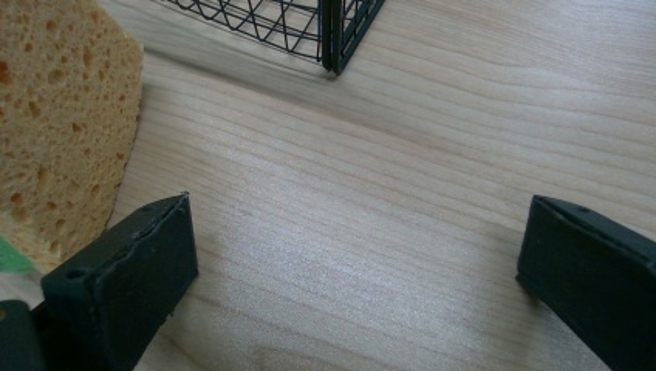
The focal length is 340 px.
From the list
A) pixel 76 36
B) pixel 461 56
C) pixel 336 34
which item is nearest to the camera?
pixel 76 36

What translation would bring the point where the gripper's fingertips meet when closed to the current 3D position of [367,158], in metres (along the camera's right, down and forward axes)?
(0.005, -0.016, 0.002)

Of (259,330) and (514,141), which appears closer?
(259,330)

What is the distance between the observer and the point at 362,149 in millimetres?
116

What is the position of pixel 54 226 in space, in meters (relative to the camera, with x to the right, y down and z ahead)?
(-0.066, 0.010, 0.081)

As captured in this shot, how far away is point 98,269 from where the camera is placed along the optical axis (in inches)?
2.16

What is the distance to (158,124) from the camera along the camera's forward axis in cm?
12.1

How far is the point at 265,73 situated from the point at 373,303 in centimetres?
9.3

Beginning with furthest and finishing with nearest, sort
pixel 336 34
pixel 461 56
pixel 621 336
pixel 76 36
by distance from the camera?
pixel 461 56
pixel 336 34
pixel 76 36
pixel 621 336

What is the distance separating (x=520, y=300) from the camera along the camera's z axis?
0.094 m

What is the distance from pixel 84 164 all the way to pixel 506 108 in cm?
13.8

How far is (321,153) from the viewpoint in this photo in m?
0.115

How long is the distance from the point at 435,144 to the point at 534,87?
0.049 meters

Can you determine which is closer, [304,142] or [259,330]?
[259,330]

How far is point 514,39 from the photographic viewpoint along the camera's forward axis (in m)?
0.138

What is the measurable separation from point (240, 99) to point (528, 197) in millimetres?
105

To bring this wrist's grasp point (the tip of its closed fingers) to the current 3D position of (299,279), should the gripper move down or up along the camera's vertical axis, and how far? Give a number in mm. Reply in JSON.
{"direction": "down", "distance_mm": 21}

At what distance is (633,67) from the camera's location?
0.131m

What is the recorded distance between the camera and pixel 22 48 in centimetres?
7.2

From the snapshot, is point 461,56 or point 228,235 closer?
point 228,235

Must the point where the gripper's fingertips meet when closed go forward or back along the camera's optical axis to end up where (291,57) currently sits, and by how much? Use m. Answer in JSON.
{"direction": "forward", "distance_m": 0.022}

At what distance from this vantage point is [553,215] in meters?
0.073

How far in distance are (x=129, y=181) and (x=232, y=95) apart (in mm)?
47

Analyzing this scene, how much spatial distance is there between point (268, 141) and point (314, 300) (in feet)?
0.183

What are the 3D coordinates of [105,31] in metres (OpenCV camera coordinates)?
(-0.066, -0.046, 0.099)

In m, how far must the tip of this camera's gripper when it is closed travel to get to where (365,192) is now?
0.007

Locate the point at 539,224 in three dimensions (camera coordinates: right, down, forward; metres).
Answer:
(0.048, 0.009, 0.076)
